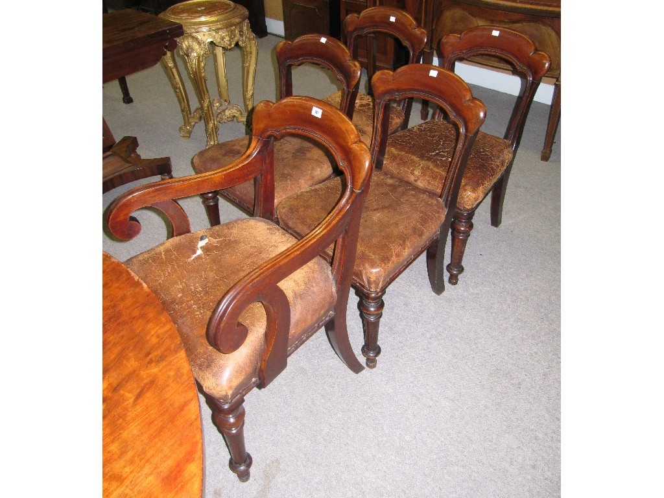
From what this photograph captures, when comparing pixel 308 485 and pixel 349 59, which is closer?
pixel 308 485

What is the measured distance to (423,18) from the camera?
8.98 feet

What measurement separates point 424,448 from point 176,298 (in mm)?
860

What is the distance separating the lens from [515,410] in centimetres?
145

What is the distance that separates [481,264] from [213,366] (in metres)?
1.37

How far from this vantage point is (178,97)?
111 inches

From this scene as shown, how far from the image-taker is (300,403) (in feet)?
4.92

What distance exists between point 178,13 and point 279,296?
7.00 feet

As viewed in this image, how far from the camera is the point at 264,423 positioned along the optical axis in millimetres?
1444

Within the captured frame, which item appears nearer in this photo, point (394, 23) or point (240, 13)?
point (394, 23)

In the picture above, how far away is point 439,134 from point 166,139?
190cm

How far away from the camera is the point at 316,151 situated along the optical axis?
70.3 inches

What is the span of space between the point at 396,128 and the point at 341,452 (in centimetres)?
138

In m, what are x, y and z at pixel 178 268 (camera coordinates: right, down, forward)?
(-0.40, 0.05, 1.17)

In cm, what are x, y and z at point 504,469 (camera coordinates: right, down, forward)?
(50, 64, 131)

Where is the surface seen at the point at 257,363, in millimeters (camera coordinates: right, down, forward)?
(-174, 269, 1061)

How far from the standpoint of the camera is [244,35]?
2.58 m

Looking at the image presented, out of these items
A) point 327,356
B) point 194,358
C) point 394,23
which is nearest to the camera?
point 194,358

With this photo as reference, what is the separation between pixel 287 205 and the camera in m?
1.54

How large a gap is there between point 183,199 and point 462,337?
5.29 ft

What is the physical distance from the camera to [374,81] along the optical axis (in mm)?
1448

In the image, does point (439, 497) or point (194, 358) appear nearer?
point (194, 358)

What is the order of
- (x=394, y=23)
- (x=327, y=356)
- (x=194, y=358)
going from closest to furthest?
(x=194, y=358)
(x=327, y=356)
(x=394, y=23)
